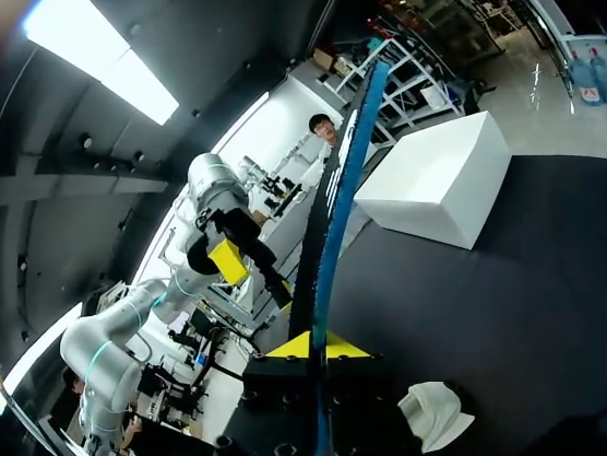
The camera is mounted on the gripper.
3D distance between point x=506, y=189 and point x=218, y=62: 4.4m
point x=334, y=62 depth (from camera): 3.7m
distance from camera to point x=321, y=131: 1.9m
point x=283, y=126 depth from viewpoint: 4.5m
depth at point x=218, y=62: 3.1m
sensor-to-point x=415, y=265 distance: 0.5m
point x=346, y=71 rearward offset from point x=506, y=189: 3.3m
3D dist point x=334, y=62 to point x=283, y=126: 1.7m
